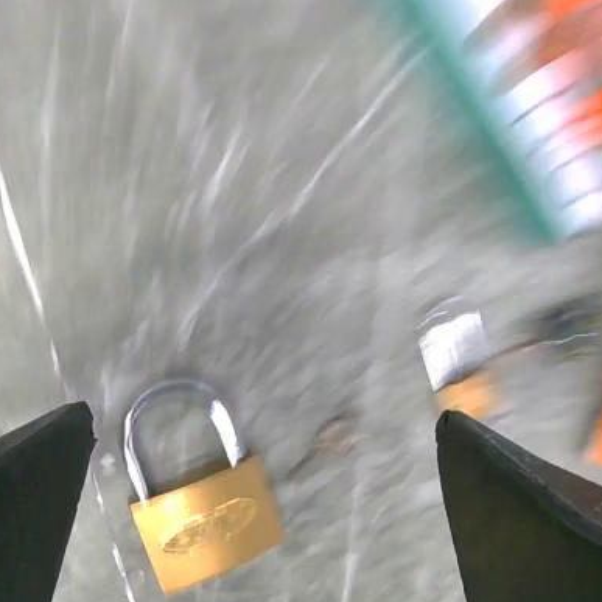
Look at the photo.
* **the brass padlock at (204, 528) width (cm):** 5.8
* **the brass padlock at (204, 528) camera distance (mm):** 302
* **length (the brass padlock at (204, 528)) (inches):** 3.9
